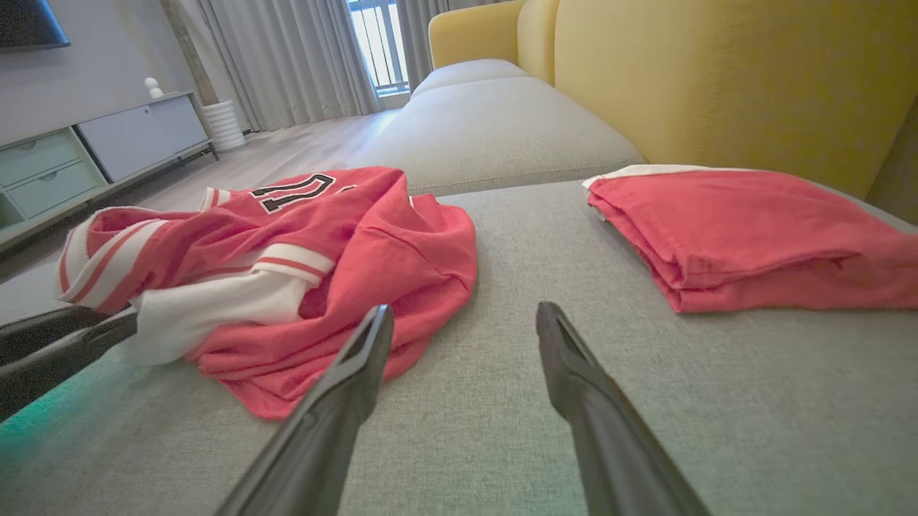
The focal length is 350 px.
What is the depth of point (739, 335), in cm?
18.3
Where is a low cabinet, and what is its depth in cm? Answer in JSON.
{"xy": [108, 143], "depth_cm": 181.4}
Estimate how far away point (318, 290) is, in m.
0.204
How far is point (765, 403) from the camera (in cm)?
15.3
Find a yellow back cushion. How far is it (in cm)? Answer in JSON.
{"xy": [717, 71], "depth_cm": 44.3}
